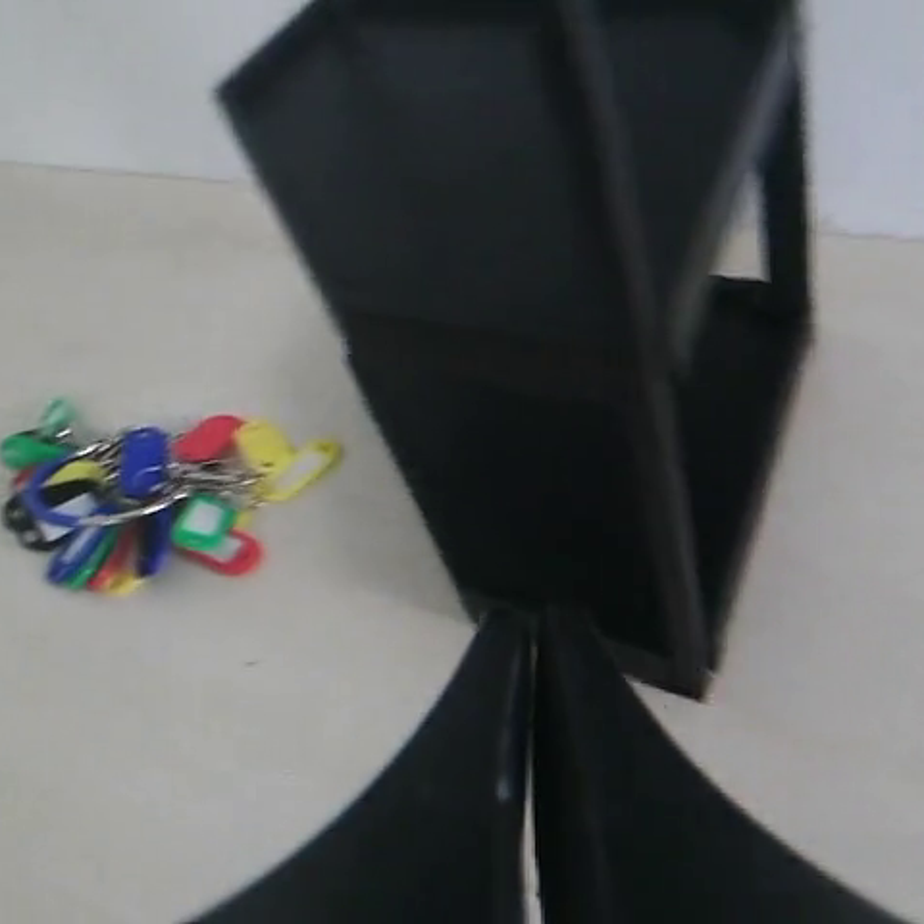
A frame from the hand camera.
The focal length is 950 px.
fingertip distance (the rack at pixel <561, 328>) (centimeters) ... 15.6
